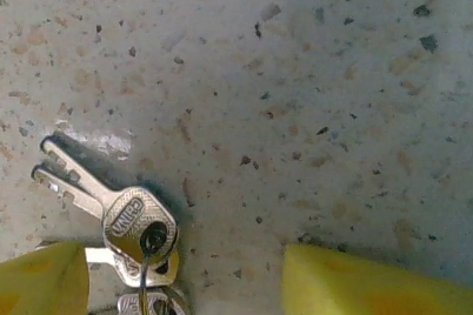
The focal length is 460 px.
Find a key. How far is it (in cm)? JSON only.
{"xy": [125, 212], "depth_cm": 10.0}
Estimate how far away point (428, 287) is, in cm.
6.9
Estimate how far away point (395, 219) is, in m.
0.08
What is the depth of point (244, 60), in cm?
8.4
